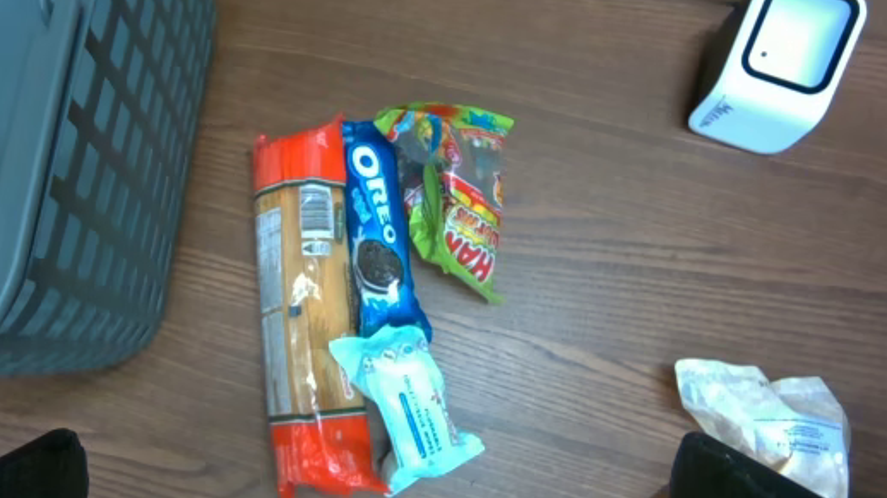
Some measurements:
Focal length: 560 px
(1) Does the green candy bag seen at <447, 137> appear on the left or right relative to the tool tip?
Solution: Right.
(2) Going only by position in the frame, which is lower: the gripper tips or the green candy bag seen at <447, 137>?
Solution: The gripper tips.
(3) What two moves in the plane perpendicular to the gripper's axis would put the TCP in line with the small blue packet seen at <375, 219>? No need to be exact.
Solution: Right: 3 mm; down: 92 mm.
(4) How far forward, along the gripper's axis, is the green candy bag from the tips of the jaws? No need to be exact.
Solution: 362 mm.
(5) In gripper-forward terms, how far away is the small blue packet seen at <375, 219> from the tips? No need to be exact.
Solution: 349 mm.
